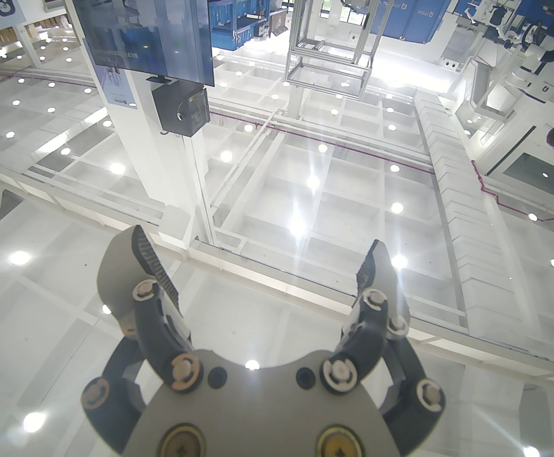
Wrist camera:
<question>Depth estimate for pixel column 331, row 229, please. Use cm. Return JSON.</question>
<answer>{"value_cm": 364.5}</answer>
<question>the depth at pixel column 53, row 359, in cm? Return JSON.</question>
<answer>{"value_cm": 256.0}</answer>
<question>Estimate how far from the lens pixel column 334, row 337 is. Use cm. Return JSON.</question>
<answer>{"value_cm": 298.9}</answer>
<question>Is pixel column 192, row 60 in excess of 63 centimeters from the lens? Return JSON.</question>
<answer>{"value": true}</answer>
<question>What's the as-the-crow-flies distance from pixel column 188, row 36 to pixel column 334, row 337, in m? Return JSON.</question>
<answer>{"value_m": 3.548}</answer>
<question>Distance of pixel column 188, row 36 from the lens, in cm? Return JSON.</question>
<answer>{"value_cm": 104.5}</answer>
